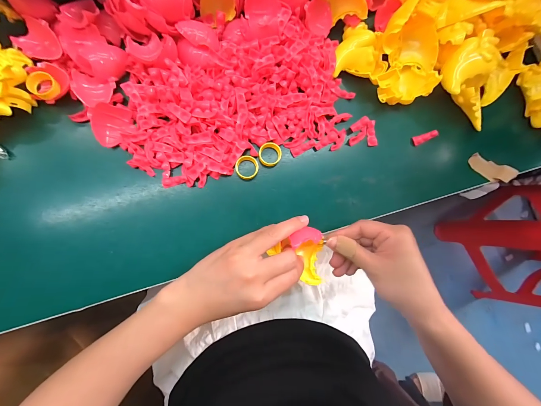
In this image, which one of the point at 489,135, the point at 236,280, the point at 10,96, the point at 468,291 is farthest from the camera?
the point at 468,291

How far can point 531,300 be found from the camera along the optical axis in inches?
35.10

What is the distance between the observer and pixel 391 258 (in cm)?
22.9

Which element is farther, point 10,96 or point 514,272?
point 514,272

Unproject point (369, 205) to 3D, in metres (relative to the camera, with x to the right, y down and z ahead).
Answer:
(0.123, 0.003, 0.294)

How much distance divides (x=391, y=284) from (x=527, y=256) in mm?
1404

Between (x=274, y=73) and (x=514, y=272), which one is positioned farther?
(x=514, y=272)

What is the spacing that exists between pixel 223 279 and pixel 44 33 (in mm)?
322

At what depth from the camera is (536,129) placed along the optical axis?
0.31 metres

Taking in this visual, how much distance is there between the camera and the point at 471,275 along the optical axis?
1.02m

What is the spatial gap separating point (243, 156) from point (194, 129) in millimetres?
64

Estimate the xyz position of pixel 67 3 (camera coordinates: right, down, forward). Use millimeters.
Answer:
(-216, -213, 253)

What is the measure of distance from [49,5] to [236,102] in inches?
8.65

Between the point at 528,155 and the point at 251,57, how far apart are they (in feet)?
1.25

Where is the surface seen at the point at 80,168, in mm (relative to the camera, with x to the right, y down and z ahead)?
(-263, -48, 329)

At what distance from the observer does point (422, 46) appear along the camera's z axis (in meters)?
0.28

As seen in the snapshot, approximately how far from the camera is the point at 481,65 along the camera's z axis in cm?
26.2

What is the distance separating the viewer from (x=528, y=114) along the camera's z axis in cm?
30.6

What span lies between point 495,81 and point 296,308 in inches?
15.55

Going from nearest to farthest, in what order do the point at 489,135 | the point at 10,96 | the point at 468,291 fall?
the point at 10,96 → the point at 489,135 → the point at 468,291

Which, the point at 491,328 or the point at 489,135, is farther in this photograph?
the point at 491,328

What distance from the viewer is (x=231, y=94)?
262 mm

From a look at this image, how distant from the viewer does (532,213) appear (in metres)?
1.12
